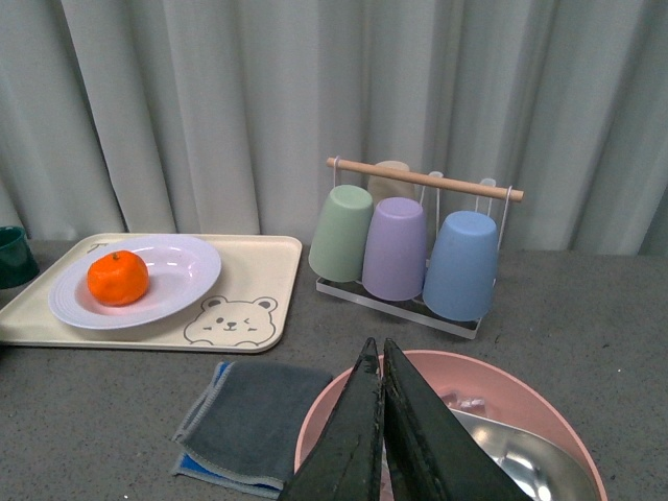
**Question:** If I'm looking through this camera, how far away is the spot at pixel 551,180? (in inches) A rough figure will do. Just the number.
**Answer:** 26

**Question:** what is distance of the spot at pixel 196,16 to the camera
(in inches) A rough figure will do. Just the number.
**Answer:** 20

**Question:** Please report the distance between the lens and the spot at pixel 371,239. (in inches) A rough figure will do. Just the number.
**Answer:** 19

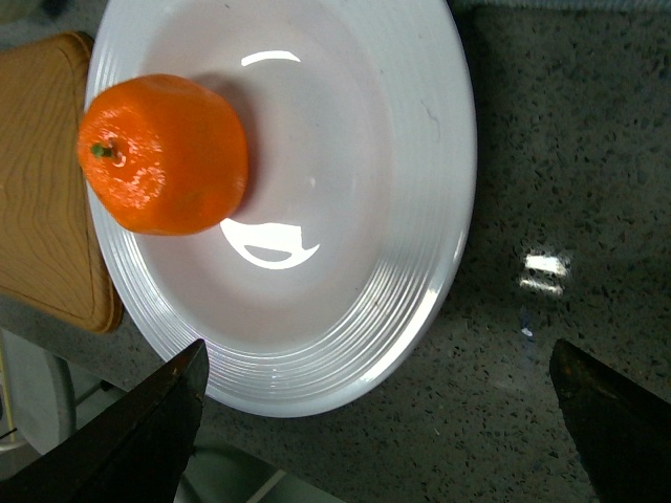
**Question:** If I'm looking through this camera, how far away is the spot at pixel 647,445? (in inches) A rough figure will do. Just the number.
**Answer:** 3

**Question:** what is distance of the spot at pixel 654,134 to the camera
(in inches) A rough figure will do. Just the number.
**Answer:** 5

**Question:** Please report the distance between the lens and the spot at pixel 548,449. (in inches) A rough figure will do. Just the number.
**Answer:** 6

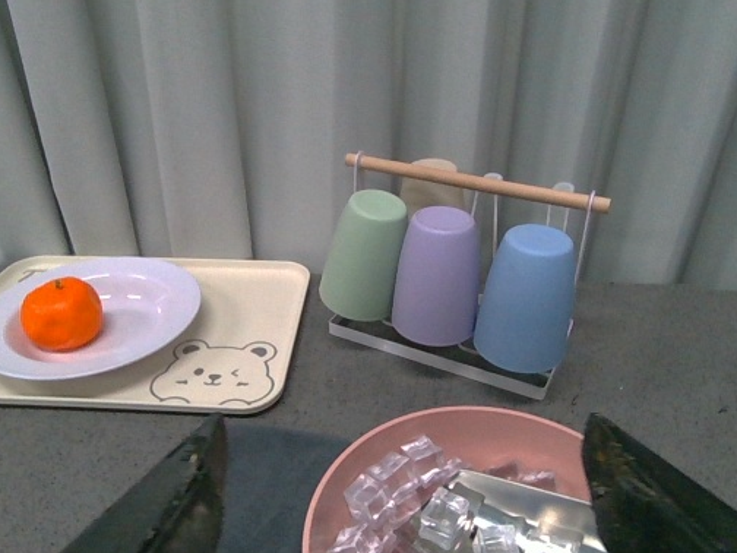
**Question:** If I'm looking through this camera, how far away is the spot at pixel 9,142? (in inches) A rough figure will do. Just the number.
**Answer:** 26

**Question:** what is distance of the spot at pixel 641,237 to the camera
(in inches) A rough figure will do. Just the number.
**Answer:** 29

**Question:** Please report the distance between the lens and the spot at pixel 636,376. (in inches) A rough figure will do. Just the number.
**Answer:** 22

